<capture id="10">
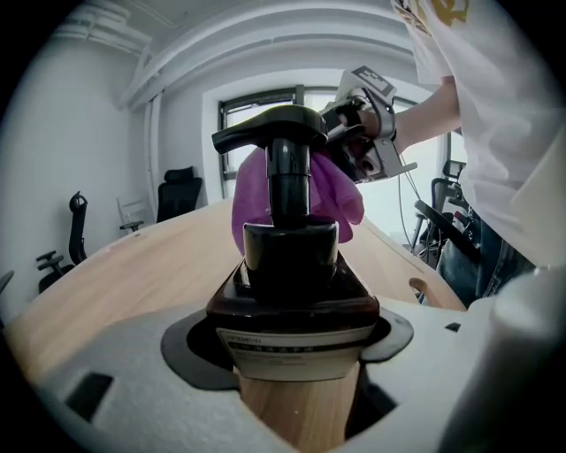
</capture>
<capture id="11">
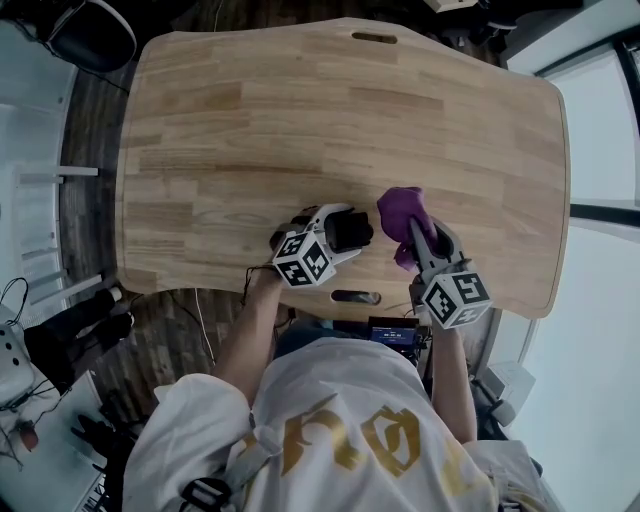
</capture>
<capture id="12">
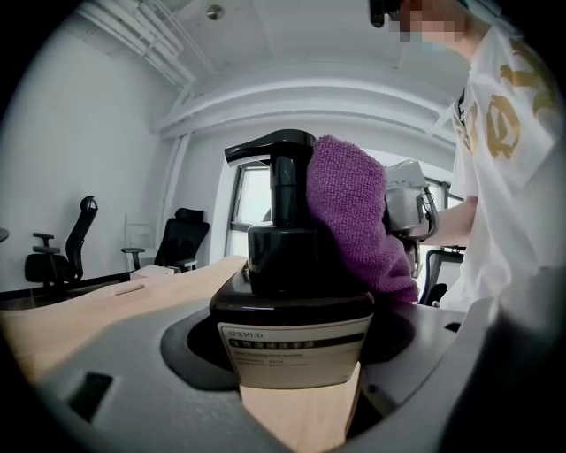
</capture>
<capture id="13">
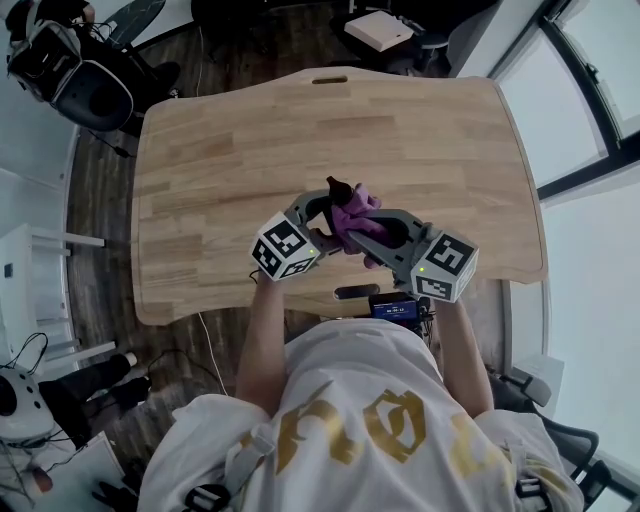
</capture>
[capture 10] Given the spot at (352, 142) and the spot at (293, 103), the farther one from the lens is the spot at (293, 103).
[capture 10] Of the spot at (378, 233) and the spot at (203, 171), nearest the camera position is the spot at (378, 233).
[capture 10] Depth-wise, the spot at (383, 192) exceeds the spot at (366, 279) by 40.5 inches.
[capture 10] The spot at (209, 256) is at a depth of 8.4 inches.
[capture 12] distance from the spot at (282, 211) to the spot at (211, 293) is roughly 18.5 inches
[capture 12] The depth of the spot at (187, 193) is 57.4 inches.
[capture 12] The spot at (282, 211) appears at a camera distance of 3.7 inches.
